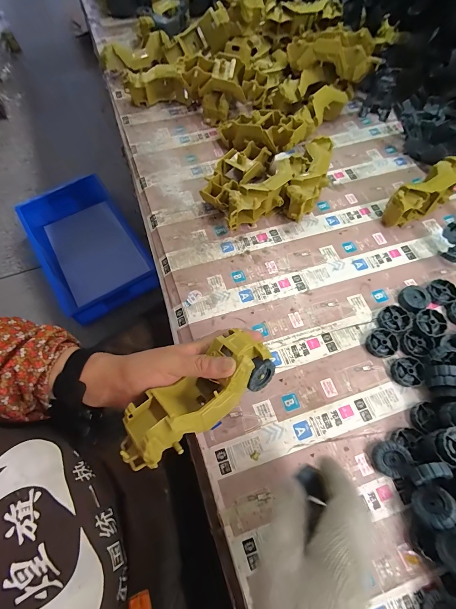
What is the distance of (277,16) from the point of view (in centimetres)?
65.2

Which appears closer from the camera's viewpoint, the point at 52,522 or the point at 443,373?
the point at 52,522

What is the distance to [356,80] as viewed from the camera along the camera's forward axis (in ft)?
1.984

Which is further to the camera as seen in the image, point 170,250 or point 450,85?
point 450,85

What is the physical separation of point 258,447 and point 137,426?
0.160m

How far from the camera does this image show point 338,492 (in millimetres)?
244

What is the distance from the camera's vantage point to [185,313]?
426mm

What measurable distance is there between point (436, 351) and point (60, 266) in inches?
57.66

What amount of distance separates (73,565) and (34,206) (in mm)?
1548

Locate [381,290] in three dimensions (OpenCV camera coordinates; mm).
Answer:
(231, -18, 452)

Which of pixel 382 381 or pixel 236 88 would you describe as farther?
pixel 236 88

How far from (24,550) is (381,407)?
0.402 metres

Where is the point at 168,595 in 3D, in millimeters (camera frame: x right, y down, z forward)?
(-75, 365, 336)

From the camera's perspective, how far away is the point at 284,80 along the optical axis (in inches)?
24.67

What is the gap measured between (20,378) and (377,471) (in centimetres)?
41.6

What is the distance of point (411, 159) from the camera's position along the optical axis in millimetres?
598

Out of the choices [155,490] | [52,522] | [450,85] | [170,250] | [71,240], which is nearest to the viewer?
[52,522]

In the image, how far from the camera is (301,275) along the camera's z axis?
461 millimetres

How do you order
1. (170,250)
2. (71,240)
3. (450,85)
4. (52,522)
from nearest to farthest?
(52,522) → (170,250) → (450,85) → (71,240)

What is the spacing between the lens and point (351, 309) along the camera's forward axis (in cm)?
43.5

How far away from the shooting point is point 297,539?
0.721 ft

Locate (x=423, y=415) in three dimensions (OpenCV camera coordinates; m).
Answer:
(0.245, 0.142, 0.368)

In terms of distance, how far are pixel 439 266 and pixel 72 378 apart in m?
0.544
